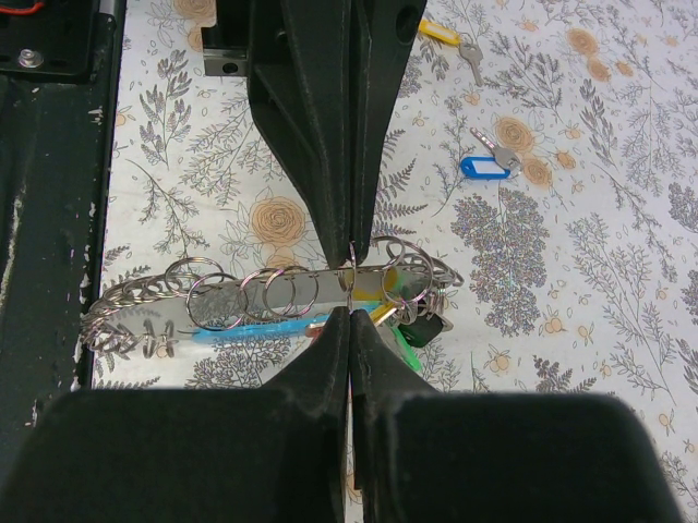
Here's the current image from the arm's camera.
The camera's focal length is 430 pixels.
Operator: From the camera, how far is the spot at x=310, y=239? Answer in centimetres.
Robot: About 30.7 centimetres from the camera.
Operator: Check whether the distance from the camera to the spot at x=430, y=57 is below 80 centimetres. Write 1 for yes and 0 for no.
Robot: 1
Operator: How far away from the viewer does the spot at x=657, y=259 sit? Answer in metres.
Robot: Its depth is about 0.379 metres.
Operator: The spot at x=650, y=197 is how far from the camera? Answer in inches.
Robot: Its depth is about 15.9 inches.
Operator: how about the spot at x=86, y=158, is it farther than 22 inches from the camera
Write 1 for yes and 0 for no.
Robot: 0
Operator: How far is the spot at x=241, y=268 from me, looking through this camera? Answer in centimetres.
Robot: The depth is 28.8 centimetres.
